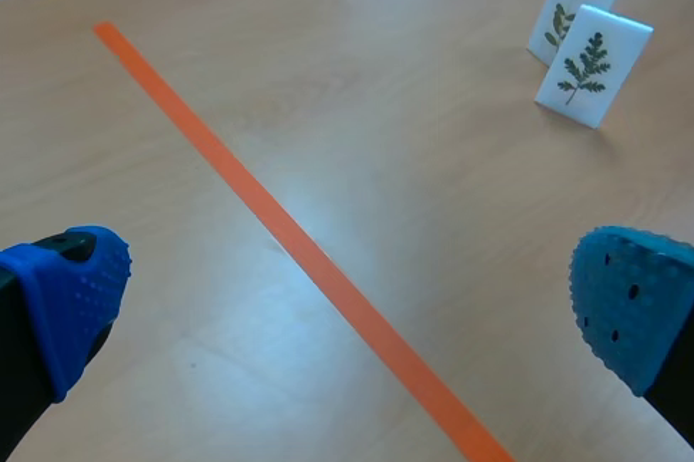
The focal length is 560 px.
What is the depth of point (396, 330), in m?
0.334
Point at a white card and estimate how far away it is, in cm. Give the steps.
Location: (603, 44)
Edge pixels: (568, 115), (618, 16)
Apparent size = √((618 − 568)² + (115 − 16)²) = 111 px
True size ≈ 8.3 cm
Depth = focal length × true size ÷ apparent size = 560 × 8.3 ÷ 111 = 41.9 cm
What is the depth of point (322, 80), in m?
0.474
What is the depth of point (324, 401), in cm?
30.4
